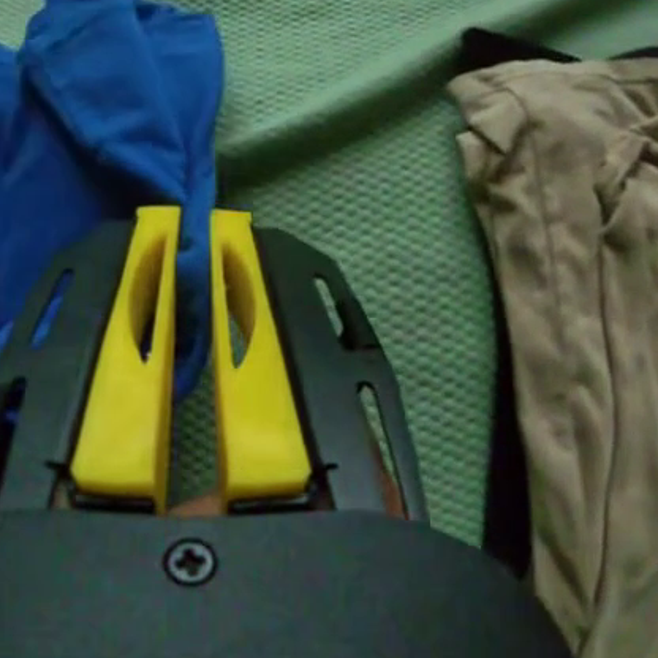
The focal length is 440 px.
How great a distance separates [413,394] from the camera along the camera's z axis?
0.254m

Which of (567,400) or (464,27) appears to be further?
(464,27)

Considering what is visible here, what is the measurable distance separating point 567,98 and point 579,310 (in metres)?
0.131

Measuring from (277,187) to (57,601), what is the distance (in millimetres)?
251

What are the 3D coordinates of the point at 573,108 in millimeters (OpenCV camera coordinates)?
(162, -124, 240)

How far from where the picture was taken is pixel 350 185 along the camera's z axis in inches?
10.48

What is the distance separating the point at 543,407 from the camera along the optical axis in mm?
228

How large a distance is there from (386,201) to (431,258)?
0.143 feet

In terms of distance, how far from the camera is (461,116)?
0.281 metres

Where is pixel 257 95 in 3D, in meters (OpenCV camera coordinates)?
(-0.044, -0.158, 0.271)

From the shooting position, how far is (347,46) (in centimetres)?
29.2

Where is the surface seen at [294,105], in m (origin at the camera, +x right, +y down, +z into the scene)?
(-0.017, -0.140, 0.256)

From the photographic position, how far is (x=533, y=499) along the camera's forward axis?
22.3 centimetres

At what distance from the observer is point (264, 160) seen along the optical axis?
0.834 feet

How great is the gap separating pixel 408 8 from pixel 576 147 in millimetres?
185

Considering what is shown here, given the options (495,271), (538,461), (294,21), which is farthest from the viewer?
(294,21)

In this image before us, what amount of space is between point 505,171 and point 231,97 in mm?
184

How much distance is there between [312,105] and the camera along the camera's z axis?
0.827ft

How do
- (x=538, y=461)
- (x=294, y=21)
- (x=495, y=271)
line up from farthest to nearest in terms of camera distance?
(x=294, y=21) → (x=495, y=271) → (x=538, y=461)

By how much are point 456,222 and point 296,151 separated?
0.358ft

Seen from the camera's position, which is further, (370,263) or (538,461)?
(370,263)

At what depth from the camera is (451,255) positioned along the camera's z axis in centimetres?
26.6

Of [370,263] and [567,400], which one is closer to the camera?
[567,400]
